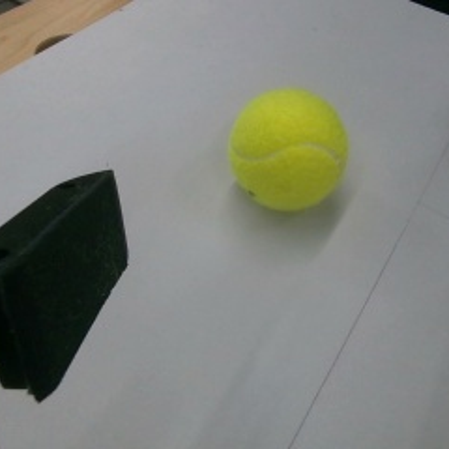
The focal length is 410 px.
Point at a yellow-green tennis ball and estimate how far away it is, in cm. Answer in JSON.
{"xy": [289, 141], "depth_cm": 19.9}
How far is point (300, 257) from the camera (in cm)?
23.0
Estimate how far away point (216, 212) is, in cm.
24.2
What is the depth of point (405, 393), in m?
0.192
